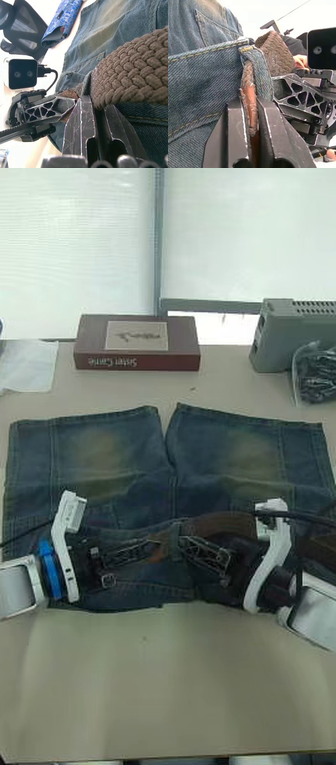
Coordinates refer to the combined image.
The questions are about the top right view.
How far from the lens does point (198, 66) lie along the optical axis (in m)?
0.103

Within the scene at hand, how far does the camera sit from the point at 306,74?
0.174 meters

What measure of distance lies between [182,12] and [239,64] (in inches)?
4.09

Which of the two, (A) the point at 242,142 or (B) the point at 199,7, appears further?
(B) the point at 199,7

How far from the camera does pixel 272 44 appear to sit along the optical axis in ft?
0.488

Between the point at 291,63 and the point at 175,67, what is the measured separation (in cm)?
9.9

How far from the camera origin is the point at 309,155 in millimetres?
65

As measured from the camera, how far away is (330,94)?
157mm

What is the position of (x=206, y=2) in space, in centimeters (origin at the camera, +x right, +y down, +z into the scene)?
(-5.8, -10.3, 24.3)

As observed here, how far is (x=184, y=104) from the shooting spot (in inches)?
3.99

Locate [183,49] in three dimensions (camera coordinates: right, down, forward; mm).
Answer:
(-57, -29, 158)

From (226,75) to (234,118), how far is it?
1.77 inches

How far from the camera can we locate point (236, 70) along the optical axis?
11.3cm

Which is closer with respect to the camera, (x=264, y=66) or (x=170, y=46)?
(x=264, y=66)

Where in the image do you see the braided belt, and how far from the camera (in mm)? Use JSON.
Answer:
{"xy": [273, 52], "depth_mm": 149}

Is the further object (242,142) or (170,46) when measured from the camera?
(170,46)

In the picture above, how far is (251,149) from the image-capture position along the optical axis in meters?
0.074

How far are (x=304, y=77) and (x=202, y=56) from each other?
0.323 feet
